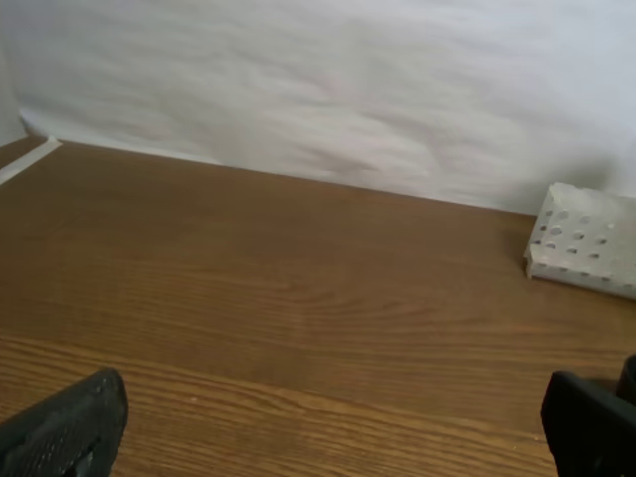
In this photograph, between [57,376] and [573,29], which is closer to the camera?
[57,376]

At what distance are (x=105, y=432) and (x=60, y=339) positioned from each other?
0.285 metres

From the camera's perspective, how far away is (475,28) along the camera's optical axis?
510mm

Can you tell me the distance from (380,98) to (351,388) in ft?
1.303

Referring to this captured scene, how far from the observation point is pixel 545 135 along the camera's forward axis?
0.553 metres

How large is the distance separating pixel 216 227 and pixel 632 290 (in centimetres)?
45.6

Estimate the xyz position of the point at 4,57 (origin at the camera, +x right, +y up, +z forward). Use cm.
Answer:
(-46.2, 26.7, 64.6)

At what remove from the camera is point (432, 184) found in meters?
0.612

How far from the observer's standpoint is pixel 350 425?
28.6cm

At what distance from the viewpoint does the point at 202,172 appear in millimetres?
625

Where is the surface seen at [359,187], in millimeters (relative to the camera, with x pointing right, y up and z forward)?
(62, 75, 631)

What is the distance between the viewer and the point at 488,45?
0.517 m

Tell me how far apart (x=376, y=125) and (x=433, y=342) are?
13.10 inches

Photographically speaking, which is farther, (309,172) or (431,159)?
(309,172)

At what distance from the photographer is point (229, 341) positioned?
34.4 centimetres

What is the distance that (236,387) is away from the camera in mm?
306

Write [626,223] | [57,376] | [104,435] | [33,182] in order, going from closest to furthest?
[104,435] < [57,376] < [626,223] < [33,182]

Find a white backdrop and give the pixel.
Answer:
[313, 92]
